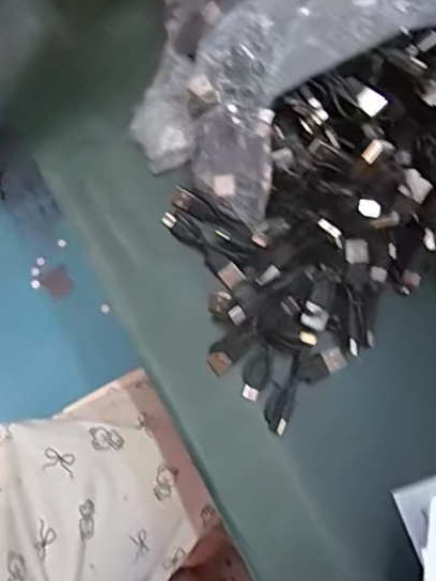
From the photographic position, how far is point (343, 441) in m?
0.37

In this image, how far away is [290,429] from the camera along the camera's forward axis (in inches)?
14.50

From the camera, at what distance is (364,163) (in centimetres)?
33.9

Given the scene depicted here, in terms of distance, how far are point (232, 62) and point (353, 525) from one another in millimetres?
268

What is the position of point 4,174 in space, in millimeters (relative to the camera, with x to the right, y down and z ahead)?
(-428, -232, 1155)

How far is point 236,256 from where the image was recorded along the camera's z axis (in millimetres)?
381

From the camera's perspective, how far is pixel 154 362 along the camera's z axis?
378 millimetres

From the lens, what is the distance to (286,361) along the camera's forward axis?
37.3cm

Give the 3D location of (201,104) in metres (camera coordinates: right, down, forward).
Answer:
(-0.010, -0.117, 0.367)

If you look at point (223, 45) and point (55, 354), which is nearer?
point (223, 45)

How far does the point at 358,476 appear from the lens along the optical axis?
0.37m

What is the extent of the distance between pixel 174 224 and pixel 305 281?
87mm

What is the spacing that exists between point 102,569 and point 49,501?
0.226ft

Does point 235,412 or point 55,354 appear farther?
point 55,354

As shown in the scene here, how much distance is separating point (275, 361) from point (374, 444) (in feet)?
0.23

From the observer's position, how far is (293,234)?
36.7cm

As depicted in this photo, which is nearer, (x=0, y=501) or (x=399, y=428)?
(x=399, y=428)

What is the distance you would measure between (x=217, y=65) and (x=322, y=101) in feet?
0.22

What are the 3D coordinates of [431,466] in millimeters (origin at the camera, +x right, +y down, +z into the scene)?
(115, 93, 374)

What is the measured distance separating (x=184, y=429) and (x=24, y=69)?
0.36 meters

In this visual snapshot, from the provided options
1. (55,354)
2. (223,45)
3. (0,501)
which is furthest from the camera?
(55,354)

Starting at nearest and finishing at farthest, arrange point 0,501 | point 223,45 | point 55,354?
1. point 223,45
2. point 0,501
3. point 55,354

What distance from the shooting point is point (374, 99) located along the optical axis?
33.2 centimetres
